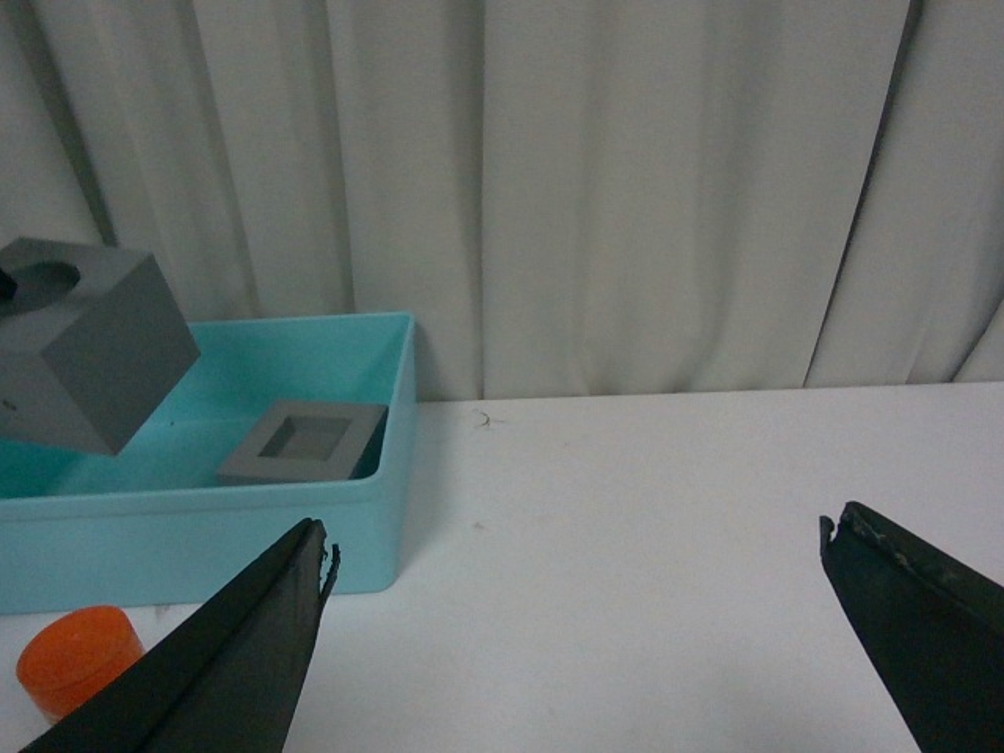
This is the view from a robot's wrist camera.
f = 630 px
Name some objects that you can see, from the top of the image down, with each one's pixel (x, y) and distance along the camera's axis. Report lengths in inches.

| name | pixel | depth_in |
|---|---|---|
| white curtain | [579, 196] | 19.6 |
| gray square block | [295, 441] | 17.6 |
| orange cylinder | [80, 653] | 11.5 |

